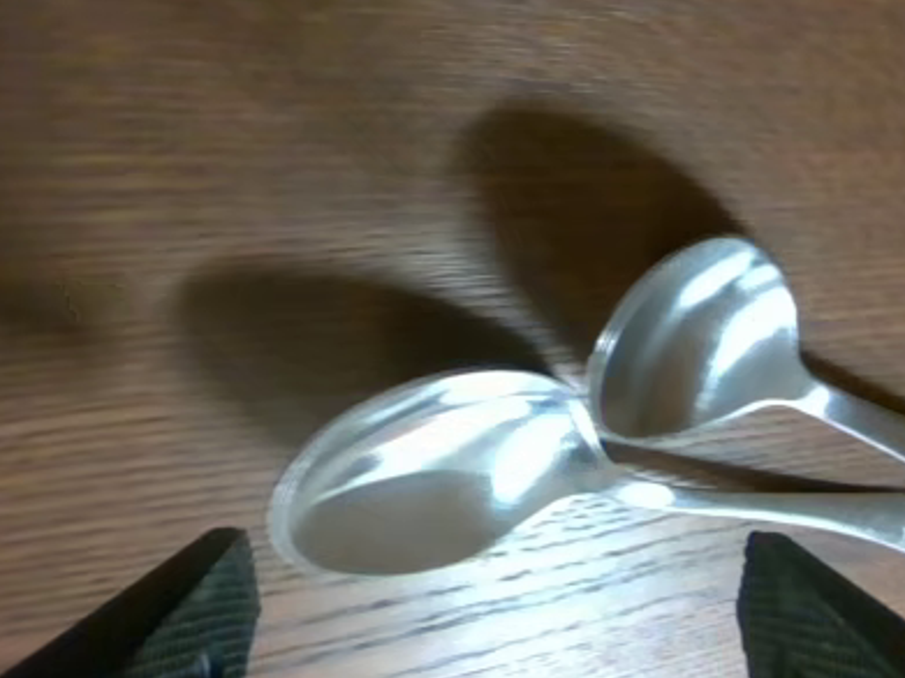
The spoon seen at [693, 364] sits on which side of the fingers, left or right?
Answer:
Right
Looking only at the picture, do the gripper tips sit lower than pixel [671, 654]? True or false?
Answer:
False
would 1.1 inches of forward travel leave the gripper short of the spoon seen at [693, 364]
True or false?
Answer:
True
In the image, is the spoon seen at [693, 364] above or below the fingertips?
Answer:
Above
